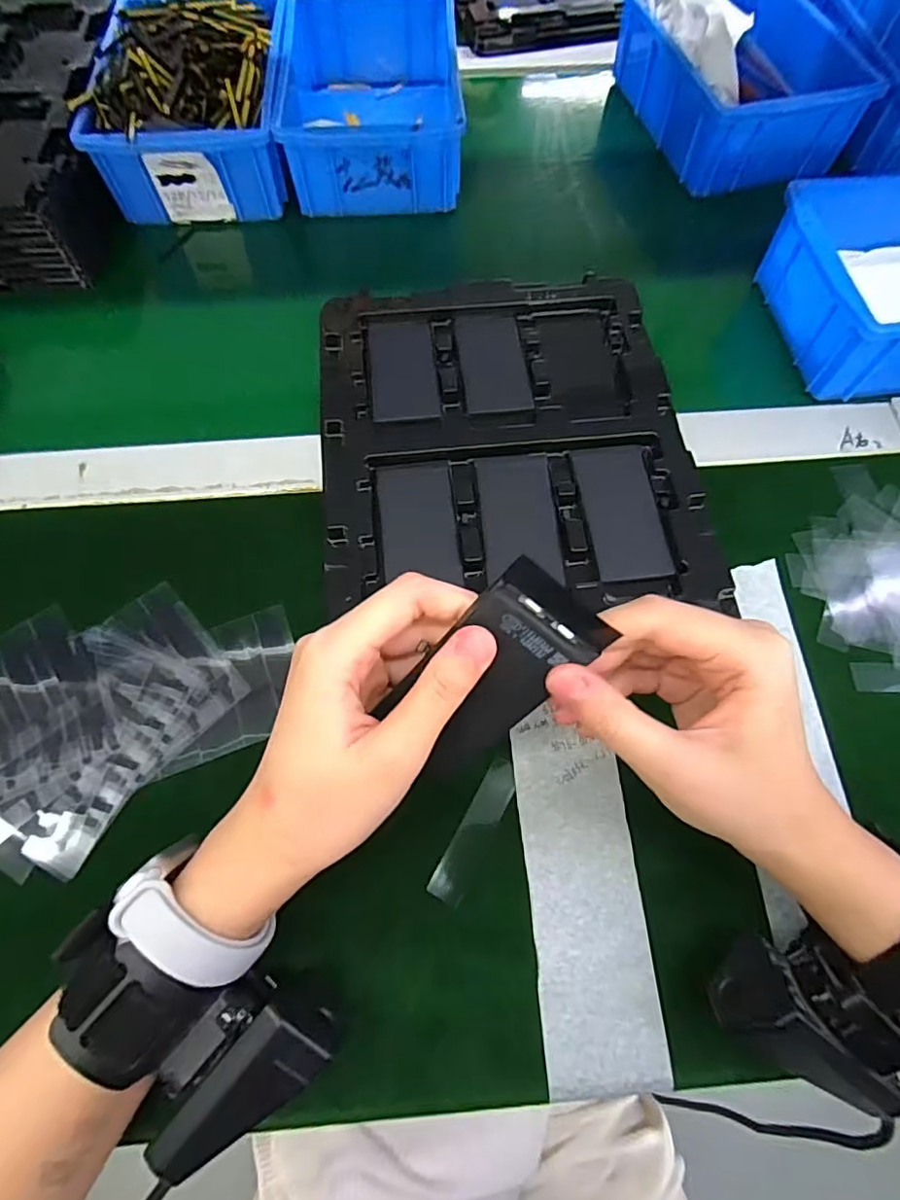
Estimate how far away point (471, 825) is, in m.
0.271
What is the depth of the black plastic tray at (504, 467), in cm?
35.8
